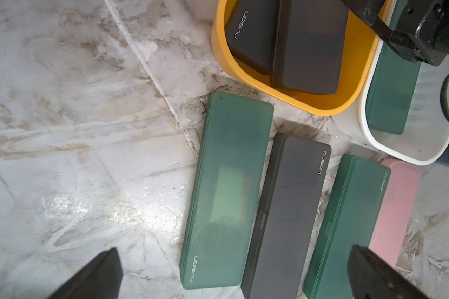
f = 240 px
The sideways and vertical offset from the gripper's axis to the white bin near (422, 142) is 9.8 inches to the right and 2.8 inches down.
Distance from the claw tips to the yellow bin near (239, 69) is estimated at 5.4 inches.
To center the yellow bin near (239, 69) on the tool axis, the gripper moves 0.2 inches to the right and 1.6 inches up.
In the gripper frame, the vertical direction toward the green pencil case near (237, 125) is down.
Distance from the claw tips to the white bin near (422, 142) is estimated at 13.1 inches.
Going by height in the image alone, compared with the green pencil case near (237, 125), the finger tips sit lower.
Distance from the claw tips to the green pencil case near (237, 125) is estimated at 6.3 inches.
